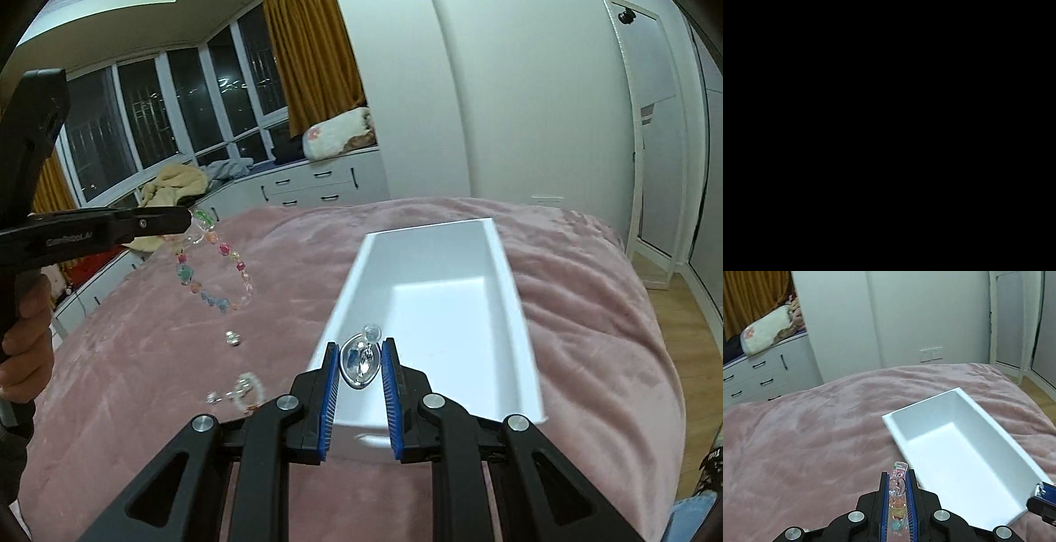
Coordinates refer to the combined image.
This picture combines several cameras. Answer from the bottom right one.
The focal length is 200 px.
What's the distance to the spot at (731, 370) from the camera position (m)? Approximately 1.311 m.
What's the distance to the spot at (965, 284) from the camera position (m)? Approximately 1.102 m.
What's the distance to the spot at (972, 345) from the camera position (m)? Approximately 1.397 m.
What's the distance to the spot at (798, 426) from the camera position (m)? Approximately 0.562 m.
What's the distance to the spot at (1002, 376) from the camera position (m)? Approximately 0.600 m.
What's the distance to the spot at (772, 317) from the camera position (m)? Approximately 1.209 m.
